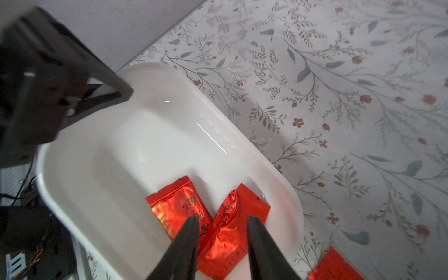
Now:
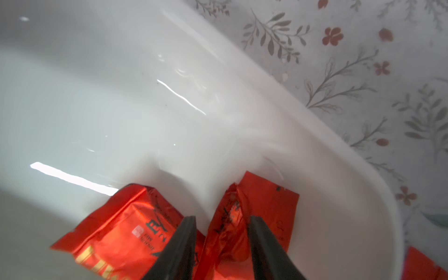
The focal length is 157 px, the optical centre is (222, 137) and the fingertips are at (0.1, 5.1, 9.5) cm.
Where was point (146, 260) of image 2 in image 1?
[183, 218]
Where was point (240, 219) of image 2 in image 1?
[234, 211]
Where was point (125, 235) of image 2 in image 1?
[176, 202]
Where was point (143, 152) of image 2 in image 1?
[188, 164]
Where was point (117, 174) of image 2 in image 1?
[173, 173]
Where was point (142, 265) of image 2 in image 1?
[180, 221]
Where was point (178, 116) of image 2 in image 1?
[208, 150]
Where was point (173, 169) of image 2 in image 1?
[202, 176]
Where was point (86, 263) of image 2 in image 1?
[155, 212]
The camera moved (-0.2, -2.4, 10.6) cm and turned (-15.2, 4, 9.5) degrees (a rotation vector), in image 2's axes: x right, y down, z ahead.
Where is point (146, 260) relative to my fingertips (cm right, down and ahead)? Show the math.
In image 1: (183, 218)
Lens distortion: small
Without the rotation = (183, 218) rotated by (15.2, -4, -9.5) degrees = (185, 177)
Shift in y = 177 - 260 = -83 px
Pixels from centre = 177 - 137 = 40 px
Depth = (focal length * move down - pixels from centre * move ahead) / shift = (157 * (-2.4) - 40 * 10.6) / (-83) = (-376.8 - 424) / (-83) = -800.8 / (-83) = 9.6 cm
Right of the camera ~ -4.7 cm
Down from the camera ~ 7.1 cm
From the fingertips = (right, down, depth) - fingertips = (-4.7, 7.1, 9.6) - (0.1, 5.1, 9.5) = (-4.8, 2.0, 0.1) cm
If I closed now, would that point be between the fingertips? no
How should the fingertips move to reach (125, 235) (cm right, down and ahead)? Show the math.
In image 1: (176, 202)
Lens distortion: small
Without the rotation = (176, 202) rotated by (15.2, -4, -9.5) degrees = (175, 165)
Shift in y = 165 - 235 = -70 px
Pixels from centre = 165 - 137 = 28 px
Depth = (focal length * move down - pixels from centre * move ahead) / shift = (157 * (-2.4) - 28 * 10.6) / (-70) = (-376.8 - 296.8) / (-70) = -673.6 / (-70) = 9.6 cm
Right of the camera ~ -6.0 cm
Down from the camera ~ 5.6 cm
From the fingertips = (right, down, depth) - fingertips = (-6.0, 5.6, 9.6) - (0.1, 5.1, 9.5) = (-6.1, 0.5, 0.1) cm
If I closed now, would that point be between the fingertips? no
